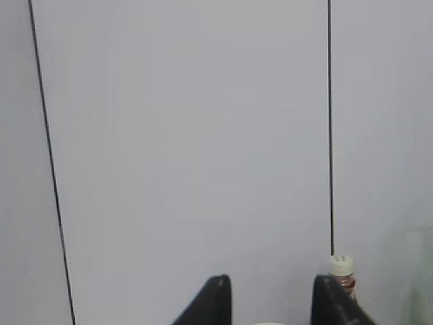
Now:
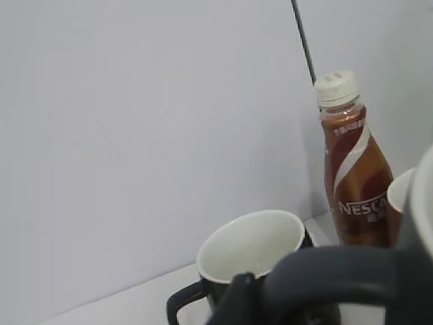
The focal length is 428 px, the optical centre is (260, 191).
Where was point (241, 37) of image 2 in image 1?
[296, 213]
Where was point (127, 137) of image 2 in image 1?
[210, 250]
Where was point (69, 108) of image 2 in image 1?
[185, 224]
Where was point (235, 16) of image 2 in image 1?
[296, 201]
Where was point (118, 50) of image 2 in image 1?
[224, 201]
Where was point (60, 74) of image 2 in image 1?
[188, 205]
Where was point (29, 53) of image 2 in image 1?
[176, 190]
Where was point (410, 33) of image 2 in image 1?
[399, 240]
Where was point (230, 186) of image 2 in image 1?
[260, 298]
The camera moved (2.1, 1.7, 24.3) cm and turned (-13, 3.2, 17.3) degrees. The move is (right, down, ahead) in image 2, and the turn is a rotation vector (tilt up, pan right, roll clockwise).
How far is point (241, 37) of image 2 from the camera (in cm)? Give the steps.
Match in image 1: (296, 213)
Lens distortion: small
Corrected for the turn = (296, 213) rotated by (13, -3.2, -17.3) degrees = (263, 108)
Parallax in y = 108 − 37 = 71 px
Pixels from centre = 108 − 191 = -83 px
Depth = (focal length × move down − pixels from centre × move ahead) / parallax = (428 × 1.7 − (-83) × 24.3) / 71 = (727.6 − (-2016.9)) / 71 = 2744.5 / 71 = 38.7 cm
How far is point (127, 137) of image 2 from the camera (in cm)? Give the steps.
Match in image 1: (210, 250)
Lens distortion: small
Corrected for the turn = (210, 250) rotated by (13, -3.2, -17.3) degrees = (192, 170)
Parallax in x = 192 − 127 = 65 px
Pixels from centre = 192 − 260 = -68 px
Depth = (focal length × move right − pixels from centre × move ahead) / parallax = (428 × 2.1 − (-68) × 24.3) / 65 = (898.8 − (-1652.4)) / 65 = 2551.2 / 65 = 39.2 cm
